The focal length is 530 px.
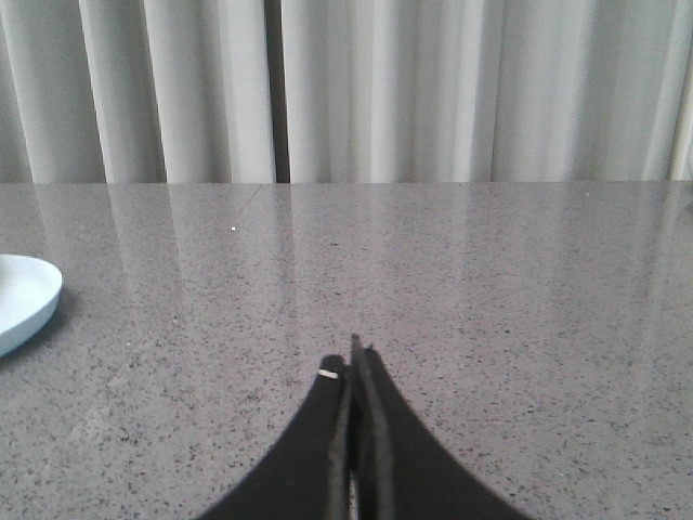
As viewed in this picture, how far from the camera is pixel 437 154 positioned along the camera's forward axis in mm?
730

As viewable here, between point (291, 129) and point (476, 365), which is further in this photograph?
point (291, 129)

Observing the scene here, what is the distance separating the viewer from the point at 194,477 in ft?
0.767

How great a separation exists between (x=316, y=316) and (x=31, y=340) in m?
0.185

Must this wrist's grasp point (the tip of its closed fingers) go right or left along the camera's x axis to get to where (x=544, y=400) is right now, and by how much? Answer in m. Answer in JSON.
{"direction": "right", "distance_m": 0.102}

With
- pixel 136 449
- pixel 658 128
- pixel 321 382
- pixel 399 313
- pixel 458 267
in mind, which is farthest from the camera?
pixel 658 128

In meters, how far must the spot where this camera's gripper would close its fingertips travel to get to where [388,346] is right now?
0.220

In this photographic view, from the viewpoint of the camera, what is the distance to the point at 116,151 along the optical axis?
74.3 cm

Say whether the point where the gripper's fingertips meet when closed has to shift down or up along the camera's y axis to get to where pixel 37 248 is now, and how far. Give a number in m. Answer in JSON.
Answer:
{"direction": "up", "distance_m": 0.031}

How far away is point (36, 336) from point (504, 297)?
12.72 inches

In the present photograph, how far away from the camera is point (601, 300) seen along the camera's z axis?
0.387m

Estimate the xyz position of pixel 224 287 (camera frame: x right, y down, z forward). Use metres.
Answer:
(-0.093, 0.032, 0.419)

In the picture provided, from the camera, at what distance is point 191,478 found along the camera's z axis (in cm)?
23.3

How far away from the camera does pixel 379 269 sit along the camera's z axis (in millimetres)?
450

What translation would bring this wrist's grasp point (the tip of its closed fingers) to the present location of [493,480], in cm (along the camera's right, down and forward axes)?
(6.1, 6.7, 11.2)

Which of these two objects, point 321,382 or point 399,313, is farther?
point 399,313

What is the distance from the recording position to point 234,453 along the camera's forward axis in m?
0.247

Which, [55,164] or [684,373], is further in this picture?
[55,164]

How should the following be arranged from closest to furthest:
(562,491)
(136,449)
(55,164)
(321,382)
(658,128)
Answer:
(321,382)
(562,491)
(136,449)
(658,128)
(55,164)

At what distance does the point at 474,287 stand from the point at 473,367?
11.2 centimetres

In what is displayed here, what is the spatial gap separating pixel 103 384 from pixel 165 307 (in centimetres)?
9.4

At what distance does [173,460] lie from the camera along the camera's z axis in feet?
0.798

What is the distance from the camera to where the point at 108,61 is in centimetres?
70.6

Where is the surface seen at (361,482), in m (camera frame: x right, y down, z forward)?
(0.003, 0.038, 0.087)

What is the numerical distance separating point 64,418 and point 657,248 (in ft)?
1.584

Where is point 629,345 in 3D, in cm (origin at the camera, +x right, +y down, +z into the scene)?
(17.5, 6.0, 32.9)

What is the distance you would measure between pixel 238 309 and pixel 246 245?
5.31 inches
